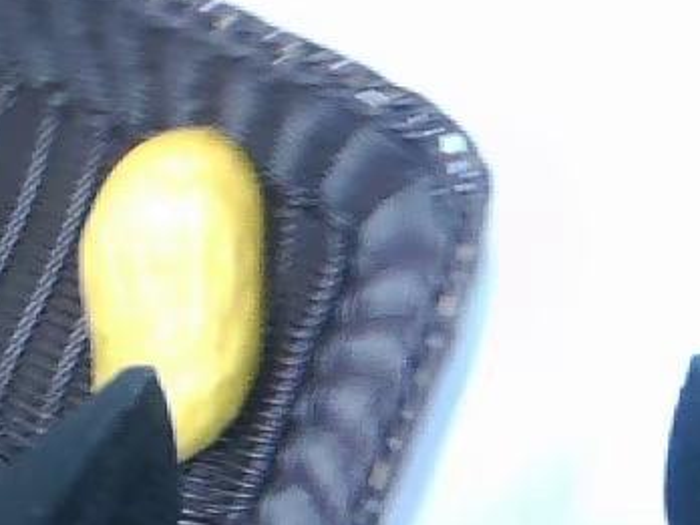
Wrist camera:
Identify the one closer to the camera: pixel <83, 143> or the basket at <377, 316>. The basket at <377, 316>.
does pixel <276, 11> sit closer to the lens than pixel <121, 206> does
(yes/no) No.
How far is the mango from where the picture was taken? (Unit: m) A rough figure will do. About 0.37 m.
Camera-wise, pixel <570, 427> or pixel <115, 461>, which is closer? Pixel <115, 461>.
